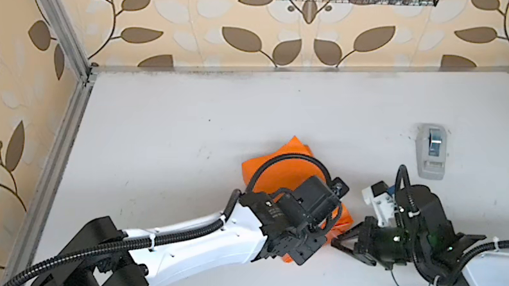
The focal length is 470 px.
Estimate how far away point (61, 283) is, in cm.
46.8
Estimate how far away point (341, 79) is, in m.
1.23
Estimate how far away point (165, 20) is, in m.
1.15
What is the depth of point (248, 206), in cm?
61.3
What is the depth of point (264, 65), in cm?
126.0
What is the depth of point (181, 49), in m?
1.21
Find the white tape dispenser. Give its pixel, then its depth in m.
(431, 138), 1.023 m
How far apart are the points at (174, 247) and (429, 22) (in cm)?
88.1
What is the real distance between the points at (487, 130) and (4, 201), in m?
1.06
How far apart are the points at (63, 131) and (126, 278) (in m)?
0.83
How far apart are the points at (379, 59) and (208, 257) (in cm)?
84.4
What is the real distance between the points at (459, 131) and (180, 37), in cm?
71.1
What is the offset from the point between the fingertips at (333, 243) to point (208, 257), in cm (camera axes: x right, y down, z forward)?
-18.1, -7.9, -35.0
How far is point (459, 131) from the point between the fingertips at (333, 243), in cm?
44.1
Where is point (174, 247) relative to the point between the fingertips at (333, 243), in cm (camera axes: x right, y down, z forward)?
-21.3, -9.8, -37.8
